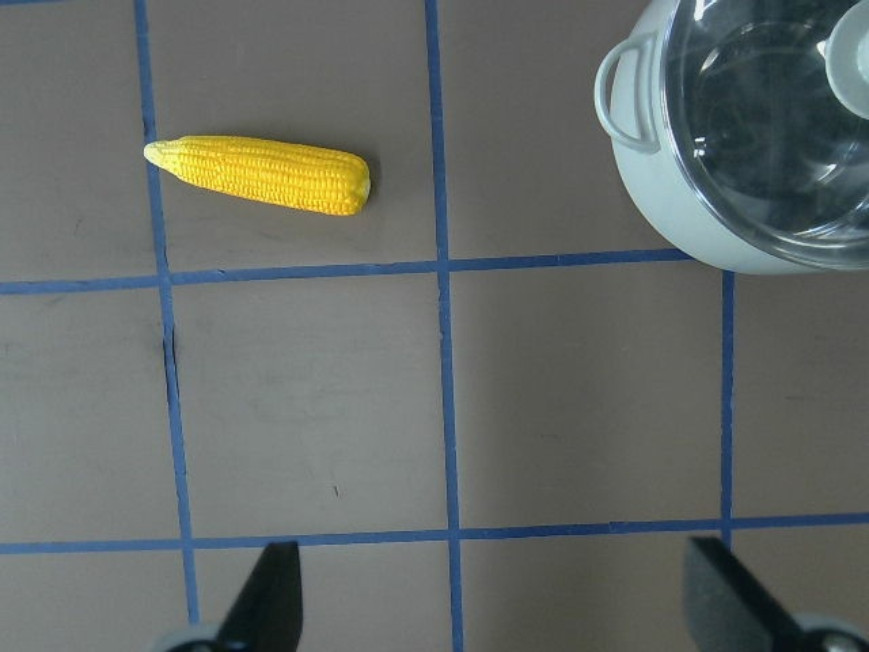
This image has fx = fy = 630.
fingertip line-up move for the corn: left 11.4 cm, then up 13.9 cm
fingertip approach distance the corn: 33.8 cm
